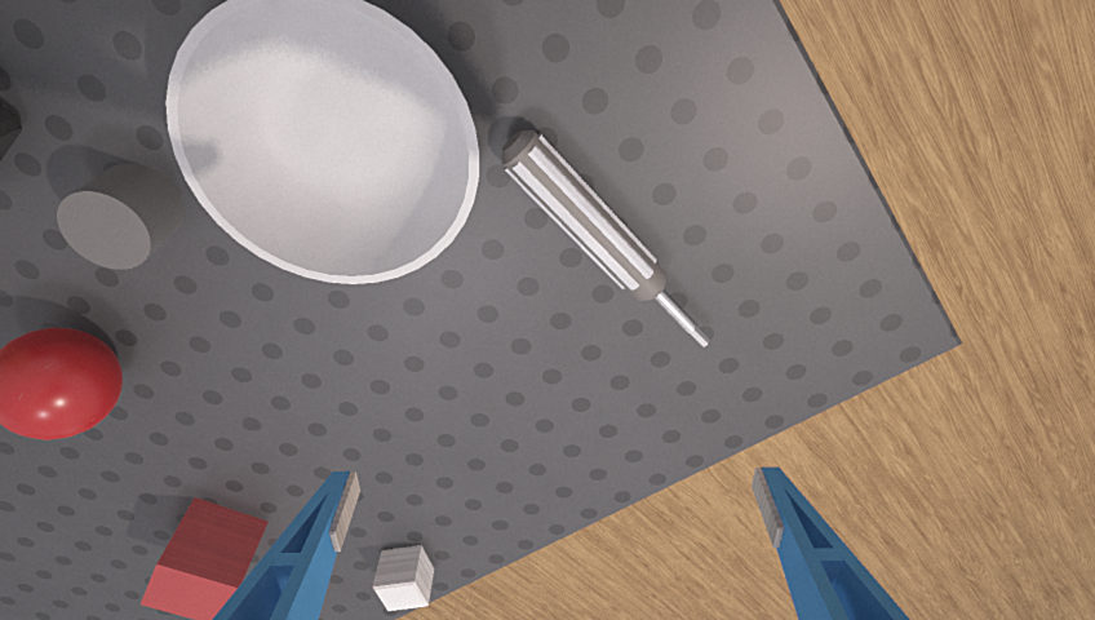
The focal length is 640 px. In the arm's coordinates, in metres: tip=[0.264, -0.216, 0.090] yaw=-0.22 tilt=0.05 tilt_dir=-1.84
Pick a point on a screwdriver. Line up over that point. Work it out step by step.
Screwdriver: at (589, 222)
Going straight down, the gripper lands at: (552, 211)
Gap right in the picture: about 0.013 m
Gap up in the picture: about 0.003 m
Picture right, in the arm's axes = (cos(yaw), sin(yaw)) = (cos(-0.22), sin(-0.22)) = (0.976, -0.218)
Picture up, in the arm's axes = (-sin(yaw), cos(yaw)) = (0.218, 0.976)
Move = gap right * picture right + gap up * picture up = 0.013 * (0.976, -0.218) + 0.003 * (0.218, 0.976) = (0.013, 0.000) m
Target = tip + move = (0.264, -0.216) + (0.013, 0.000) = (0.277, -0.216) m
Length of the move = sqrt(0.013^2 + 0.000^2) = 0.013 m
Lined up already (within 0.02 m)? 0.013 < 0.02, so yes
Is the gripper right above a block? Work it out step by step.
Block: at (404, 578)
Going straight down, the gripper lands at: (552, 211)
Gap right in the picture: about -0.076 m
Gap up in the picture: about -0.192 m
Picture right, in the arm's axes = (cos(yaw), sin(yaw)) = (cos(-0.22), sin(-0.22)) = (0.976, -0.218)
Picture up, in the arm's axes = (-sin(yaw), cos(yaw)) = (0.218, 0.976)
Move = gap right * picture right + gap up * picture up = -0.076 * (0.976, -0.218) + (-0.192) * (0.218, 0.976) = (-0.116, -0.171) m
Target = tip + move = (0.264, -0.216) + (-0.116, -0.171) = (0.148, -0.387) m
Length of the move = sqrt((-0.116)^2 + (-0.171)^2) = 0.207 m
Lined up (within 0.02 m)? 0.207 >= 0.02, so no
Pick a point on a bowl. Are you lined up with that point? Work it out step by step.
Bowl: at (323, 137)
Going straight down, the gripper lands at: (552, 211)
Gap right in the picture: about -0.075 m
Gap up in the picture: about 0.029 m
Picture right, in the arm's axes = (cos(yaw), sin(yaw)) = (cos(-0.22), sin(-0.22)) = (0.976, -0.218)
Picture up, in the arm's axes = (-sin(yaw), cos(yaw)) = (0.218, 0.976)
Move = gap right * picture right + gap up * picture up = -0.075 * (0.976, -0.218) + 0.029 * (0.218, 0.976) = (-0.067, 0.045) m
Target = tip + move = (0.264, -0.216) + (-0.067, 0.045) = (0.197, -0.171) m
Length of the move = sqrt((-0.067)^2 + 0.045^2) = 0.081 m
Lined up (within 0.02 m)? 0.081 >= 0.02, so no
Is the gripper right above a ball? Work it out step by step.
Ball: at (57, 382)
Going straight down, the gripper lands at: (552, 211)
Gap right in the picture: about -0.179 m
Gap up in the picture: about -0.049 m
Picture right, in the arm's axes = (cos(yaw), sin(yaw)) = (cos(-0.22), sin(-0.22)) = (0.976, -0.218)
Picture up, in the arm's axes = (-sin(yaw), cos(yaw)) = (0.218, 0.976)
Move = gap right * picture right + gap up * picture up = -0.179 * (0.976, -0.218) + (-0.049) * (0.218, 0.976) = (-0.185, -0.009) m
Target = tip + move = (0.264, -0.216) + (-0.185, -0.009) = (0.079, -0.225) m
Length of the move = sqrt((-0.185)^2 + (-0.009)^2) = 0.185 m
Lined up (within 0.02 m)? 0.185 >= 0.02, so no
